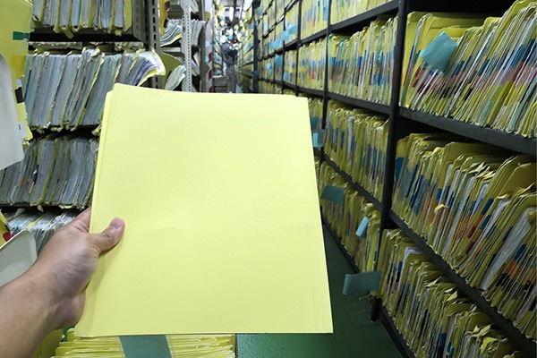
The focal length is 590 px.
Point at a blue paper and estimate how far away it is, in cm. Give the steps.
Pixel: (438, 52)
Endpoints: (430, 64), (449, 37)
Size in pixels = √((449 − 430)² + (64 − 37)²) = 33 px
True size ≈ 7.0 cm
Distance from the camera = focal length × true size ÷ size in pixels = 590 × 7.0 ÷ 33 = 125.2 cm
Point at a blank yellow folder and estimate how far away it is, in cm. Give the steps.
Pixel: (208, 217)
Endpoints: (188, 94), (225, 332)
Size in pixels = √((225 − 188)² + (332 − 94)²) = 241 px
True size ≈ 31.5 cm
Distance from the camera = focal length × true size ÷ size in pixels = 590 × 31.5 ÷ 241 = 77.1 cm
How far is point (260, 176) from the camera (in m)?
0.795
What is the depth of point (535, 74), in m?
0.976
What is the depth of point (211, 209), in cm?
77.4
